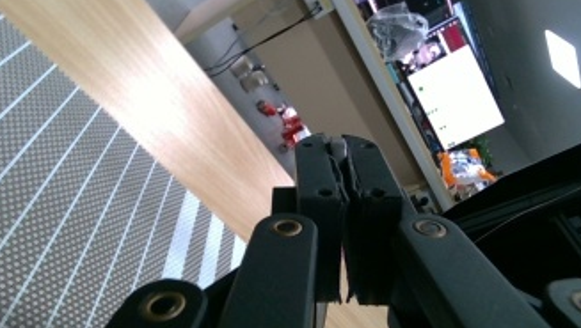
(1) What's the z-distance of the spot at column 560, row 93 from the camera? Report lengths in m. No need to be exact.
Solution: 4.0
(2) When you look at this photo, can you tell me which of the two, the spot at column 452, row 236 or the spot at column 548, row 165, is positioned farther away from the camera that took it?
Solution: spot at column 548, row 165
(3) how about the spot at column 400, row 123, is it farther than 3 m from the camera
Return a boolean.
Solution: False
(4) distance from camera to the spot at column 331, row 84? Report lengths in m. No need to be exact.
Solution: 1.6
